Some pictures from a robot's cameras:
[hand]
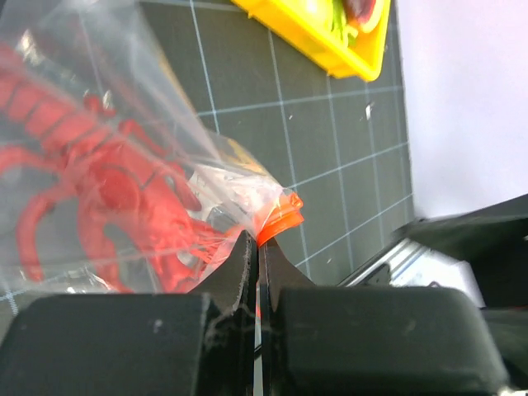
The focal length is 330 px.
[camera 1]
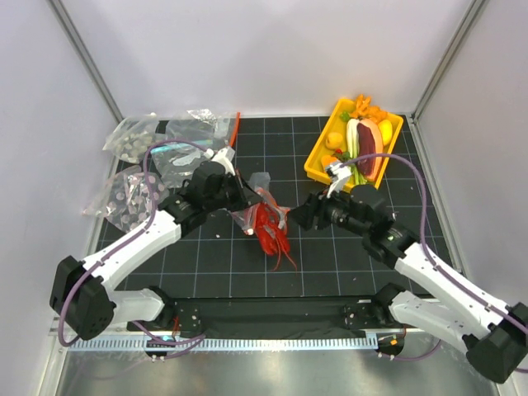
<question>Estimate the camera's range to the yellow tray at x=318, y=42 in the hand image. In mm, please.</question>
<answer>389</answer>
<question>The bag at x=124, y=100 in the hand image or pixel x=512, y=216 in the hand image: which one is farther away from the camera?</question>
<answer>bag at x=124, y=100 in the hand image</answer>
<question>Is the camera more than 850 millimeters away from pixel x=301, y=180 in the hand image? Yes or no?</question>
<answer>no</answer>
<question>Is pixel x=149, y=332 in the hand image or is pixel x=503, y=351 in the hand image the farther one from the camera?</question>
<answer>pixel x=503, y=351 in the hand image</answer>
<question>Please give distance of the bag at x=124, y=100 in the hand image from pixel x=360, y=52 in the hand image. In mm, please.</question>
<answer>342</answer>
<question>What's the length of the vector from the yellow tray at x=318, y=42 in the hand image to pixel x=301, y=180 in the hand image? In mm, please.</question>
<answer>173</answer>
